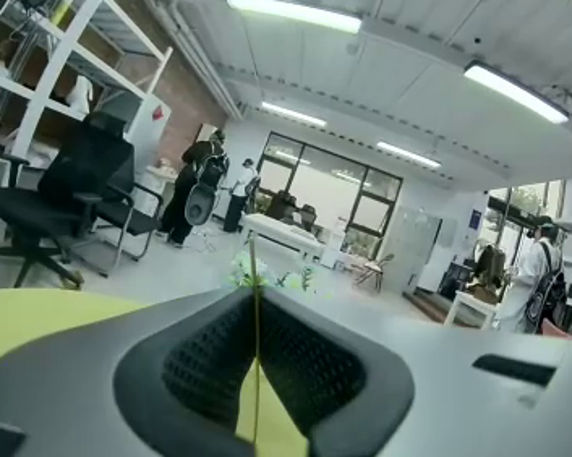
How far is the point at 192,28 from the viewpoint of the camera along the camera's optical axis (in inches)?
106.13

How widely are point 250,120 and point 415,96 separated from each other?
353.3 cm

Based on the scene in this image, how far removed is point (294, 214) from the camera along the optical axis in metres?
4.685

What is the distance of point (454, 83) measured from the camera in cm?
243.4

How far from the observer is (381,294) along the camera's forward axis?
5.202m

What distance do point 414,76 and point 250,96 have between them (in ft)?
10.863

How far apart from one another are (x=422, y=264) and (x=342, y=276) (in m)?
2.038

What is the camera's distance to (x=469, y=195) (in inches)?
222.53

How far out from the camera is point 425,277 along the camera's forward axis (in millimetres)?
5824

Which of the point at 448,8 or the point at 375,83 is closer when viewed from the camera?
the point at 448,8

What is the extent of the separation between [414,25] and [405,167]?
4.092m

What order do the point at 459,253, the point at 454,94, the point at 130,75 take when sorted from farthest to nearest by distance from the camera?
the point at 459,253
the point at 454,94
the point at 130,75

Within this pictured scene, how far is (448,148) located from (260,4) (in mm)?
4133

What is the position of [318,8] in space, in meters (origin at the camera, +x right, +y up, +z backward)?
(0.334, 1.784, -1.527)

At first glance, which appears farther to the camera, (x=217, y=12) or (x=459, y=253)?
(x=459, y=253)

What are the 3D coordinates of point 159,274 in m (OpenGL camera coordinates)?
(-1.151, -0.472, -2.146)

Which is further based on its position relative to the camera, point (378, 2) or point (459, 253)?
point (459, 253)

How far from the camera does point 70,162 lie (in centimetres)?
124.0

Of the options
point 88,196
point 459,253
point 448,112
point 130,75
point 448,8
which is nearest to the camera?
point 88,196

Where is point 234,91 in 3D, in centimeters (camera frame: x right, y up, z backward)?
(-108.7, 293.2, -464.2)

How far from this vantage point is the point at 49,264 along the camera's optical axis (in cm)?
113.9

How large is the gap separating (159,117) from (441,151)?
15.561 ft

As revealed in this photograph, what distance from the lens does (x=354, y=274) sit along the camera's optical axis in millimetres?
5948
